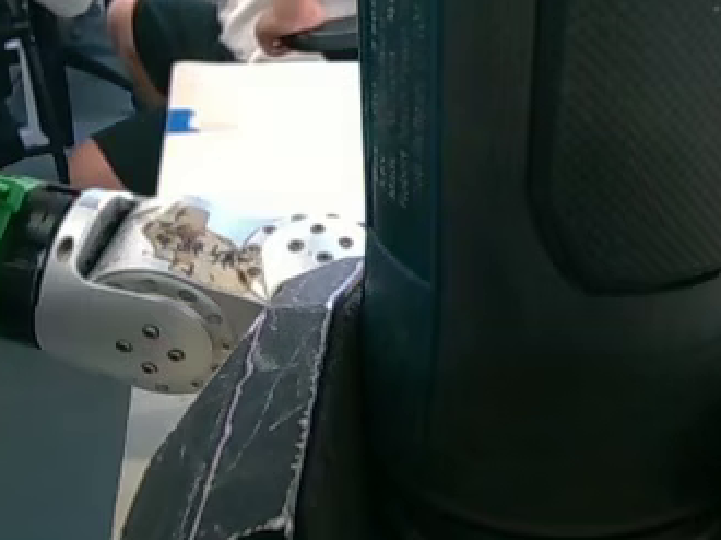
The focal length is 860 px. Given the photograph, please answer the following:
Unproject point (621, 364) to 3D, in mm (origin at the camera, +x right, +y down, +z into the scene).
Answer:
(20, 7, 64)

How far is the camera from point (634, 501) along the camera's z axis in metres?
0.071

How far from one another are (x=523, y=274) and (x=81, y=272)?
0.765ft

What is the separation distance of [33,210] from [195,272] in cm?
5.3

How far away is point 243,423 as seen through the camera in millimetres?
66

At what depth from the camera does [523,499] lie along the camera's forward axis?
7.2 centimetres

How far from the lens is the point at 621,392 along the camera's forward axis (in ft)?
0.215

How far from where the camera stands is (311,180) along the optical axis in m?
0.518

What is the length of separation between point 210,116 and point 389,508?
541 mm

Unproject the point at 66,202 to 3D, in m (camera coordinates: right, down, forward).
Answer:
(-0.091, -0.022, 0.283)

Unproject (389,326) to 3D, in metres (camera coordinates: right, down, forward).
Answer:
(0.003, 0.005, 0.072)

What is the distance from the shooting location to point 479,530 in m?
0.075

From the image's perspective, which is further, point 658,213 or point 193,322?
point 193,322

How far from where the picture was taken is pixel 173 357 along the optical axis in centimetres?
28.2

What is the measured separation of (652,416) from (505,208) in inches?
0.87

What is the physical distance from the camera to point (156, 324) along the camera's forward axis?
0.275 m

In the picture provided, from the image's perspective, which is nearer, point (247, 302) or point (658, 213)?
point (658, 213)

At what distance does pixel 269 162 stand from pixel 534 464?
0.481m

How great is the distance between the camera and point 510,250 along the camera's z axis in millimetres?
61
